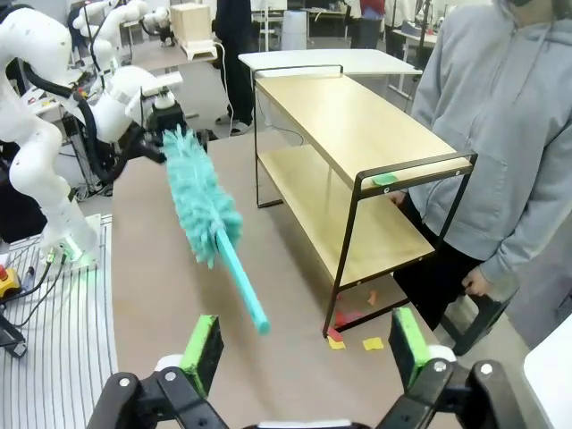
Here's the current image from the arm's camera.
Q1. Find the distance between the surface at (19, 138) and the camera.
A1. 23.3 inches

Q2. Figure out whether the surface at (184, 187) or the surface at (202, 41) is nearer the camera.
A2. the surface at (184, 187)

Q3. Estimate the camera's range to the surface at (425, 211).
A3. 31.3 inches

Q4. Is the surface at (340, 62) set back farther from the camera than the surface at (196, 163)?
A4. yep

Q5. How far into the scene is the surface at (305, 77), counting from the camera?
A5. 24.4 inches

